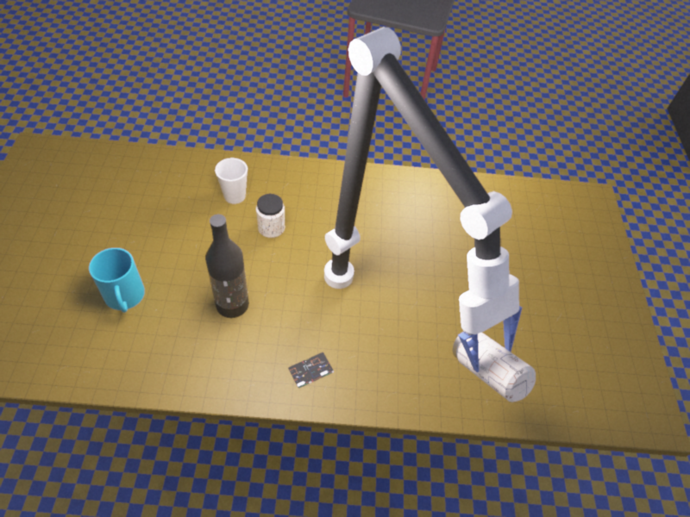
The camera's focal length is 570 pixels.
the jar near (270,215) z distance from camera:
4.5 ft
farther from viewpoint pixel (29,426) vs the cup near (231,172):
Pixel (29,426)
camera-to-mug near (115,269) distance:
4.3 ft
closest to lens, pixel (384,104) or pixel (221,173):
Pixel (221,173)
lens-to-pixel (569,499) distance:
5.9 ft
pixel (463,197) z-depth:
2.8 ft
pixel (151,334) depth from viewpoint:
4.1 ft
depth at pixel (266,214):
4.5 ft
